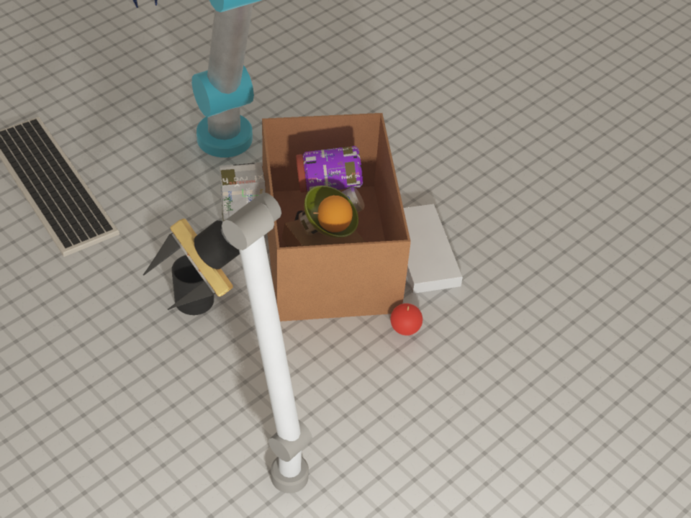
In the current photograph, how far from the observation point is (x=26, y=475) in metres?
2.11

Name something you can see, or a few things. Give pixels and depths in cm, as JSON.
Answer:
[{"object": "keyboard", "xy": [54, 188], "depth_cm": 257.9}, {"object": "box", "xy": [430, 252], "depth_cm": 248.3}]

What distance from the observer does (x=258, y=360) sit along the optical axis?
7.568ft

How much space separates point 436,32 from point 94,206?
41.67 inches

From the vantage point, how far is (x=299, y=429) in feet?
6.59

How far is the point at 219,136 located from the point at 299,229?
14.42 inches

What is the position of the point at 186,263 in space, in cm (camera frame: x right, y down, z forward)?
(-32.6, 1.0, 237.1)

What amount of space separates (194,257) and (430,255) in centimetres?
63.3

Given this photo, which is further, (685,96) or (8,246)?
(685,96)

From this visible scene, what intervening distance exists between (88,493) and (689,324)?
1265 millimetres

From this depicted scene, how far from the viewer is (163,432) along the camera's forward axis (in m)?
2.18

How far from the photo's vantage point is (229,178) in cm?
242.6

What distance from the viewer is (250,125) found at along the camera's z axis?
107.29 inches

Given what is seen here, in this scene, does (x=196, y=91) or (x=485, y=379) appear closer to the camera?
(x=485, y=379)

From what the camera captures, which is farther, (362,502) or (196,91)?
(196,91)

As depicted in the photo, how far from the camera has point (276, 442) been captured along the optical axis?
2012 millimetres

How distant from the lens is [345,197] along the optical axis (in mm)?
2388

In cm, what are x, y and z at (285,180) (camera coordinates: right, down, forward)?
(-13.5, -17.7, 260.1)
